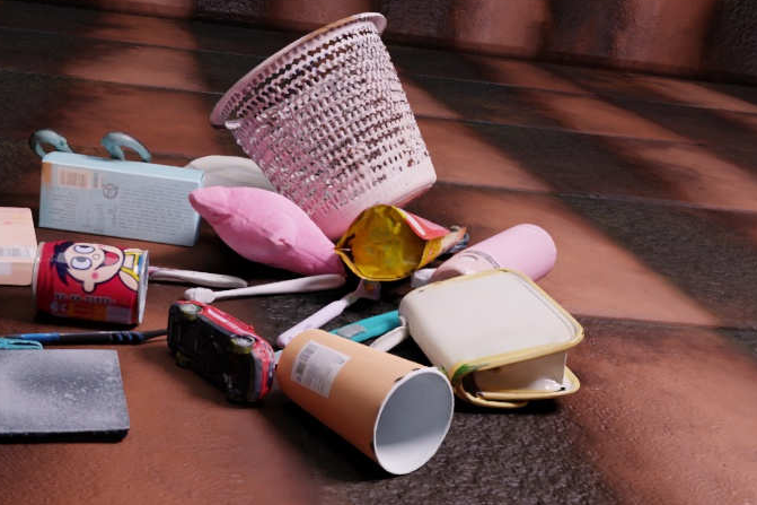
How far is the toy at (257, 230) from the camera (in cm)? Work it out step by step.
Edges: (189, 200), (334, 245)
Actual size across the line of sight ~ 15.5 cm
Size in the image = sqrt((334 - 189)**2 + (245 - 200)**2) = 152 px
Focal length ~ 1040 px
Distance = focal length * actual size / size in the image = 1040 * 15.5 / 152 = 106.1 cm
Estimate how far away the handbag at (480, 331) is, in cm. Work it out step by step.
Edges: (403, 329), (583, 329)
Actual size across the line of sight ~ 15.5 cm
Size in the image = 583 - 403 = 180 px
Distance = focal length * actual size / size in the image = 1040 * 15.5 / 180 = 89.6 cm
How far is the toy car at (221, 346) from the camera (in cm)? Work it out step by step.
Edges: (169, 309), (271, 385)
Actual size across the line of sight ~ 10.1 cm
Size in the image = sqrt((271 - 169)**2 + (385 - 309)**2) = 127 px
Distance = focal length * actual size / size in the image = 1040 * 10.1 / 127 = 82.7 cm
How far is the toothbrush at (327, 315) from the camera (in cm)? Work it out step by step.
Edges: (276, 339), (380, 285)
Actual size across the line of sight ~ 10.9 cm
Size in the image = sqrt((380 - 276)**2 + (339 - 285)**2) = 117 px
Distance = focal length * actual size / size in the image = 1040 * 10.9 / 117 = 96.9 cm
